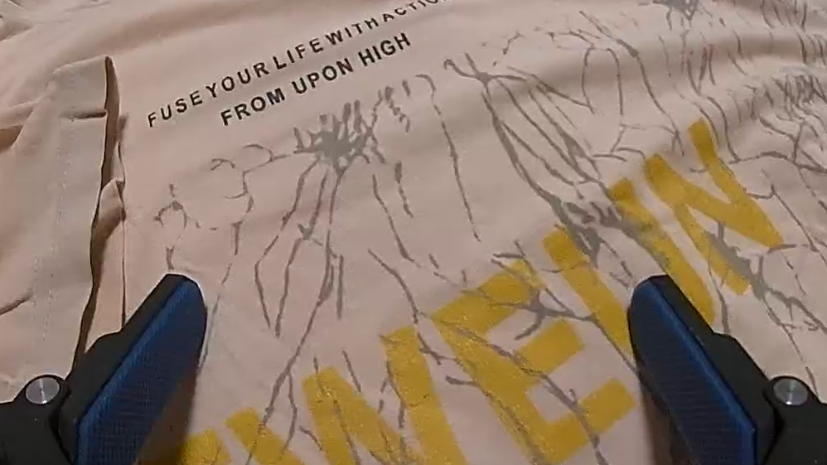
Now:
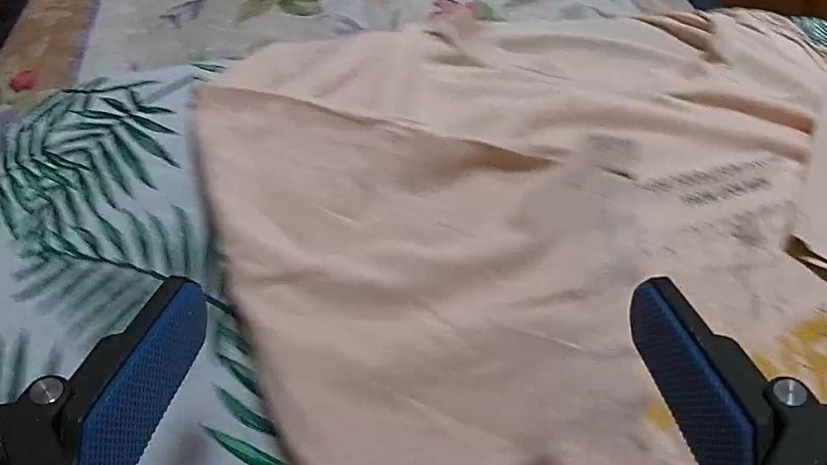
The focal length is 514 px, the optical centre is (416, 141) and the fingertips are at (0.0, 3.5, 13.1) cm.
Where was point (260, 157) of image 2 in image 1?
out of view
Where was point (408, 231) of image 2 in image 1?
out of view
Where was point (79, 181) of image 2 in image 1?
out of view
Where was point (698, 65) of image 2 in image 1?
out of view
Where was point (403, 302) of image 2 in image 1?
out of view
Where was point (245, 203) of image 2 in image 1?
out of view
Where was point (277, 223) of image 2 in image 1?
out of view
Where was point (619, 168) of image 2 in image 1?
[88, 108]
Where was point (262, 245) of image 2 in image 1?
out of view
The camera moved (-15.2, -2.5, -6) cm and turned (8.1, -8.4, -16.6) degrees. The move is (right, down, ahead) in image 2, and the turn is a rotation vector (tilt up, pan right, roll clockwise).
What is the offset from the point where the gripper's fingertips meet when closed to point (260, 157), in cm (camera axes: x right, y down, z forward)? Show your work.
Match in image 1: out of view, so can't triangulate
Depth ~ 19.5 cm
Right of the camera ~ -6.1 cm
Down from the camera ~ 0.6 cm
From the fingertips = (right, down, depth) - fingertips = (-6.1, 0.6, 19.5) - (0.0, 3.5, 13.1) = (-6.1, -2.9, 6.4) cm
Between the fingers? no
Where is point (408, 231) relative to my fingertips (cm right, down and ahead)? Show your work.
Match in image 1: out of view, so can't triangulate
Depth ~ 18.3 cm
Right of the camera = (x - centre x) * depth / focal length = (408 - 416) * 18.3 / 514 = -0.3 cm
Down from the camera = (y - centre y) * depth / focal length = (231 - 141) * 18.3 / 514 = 3.2 cm
From the fingertips = (right, down, depth) - fingertips = (-0.3, 3.2, 18.3) - (0.0, 3.5, 13.1) = (-0.3, -0.3, 5.2) cm
Between the fingers? no
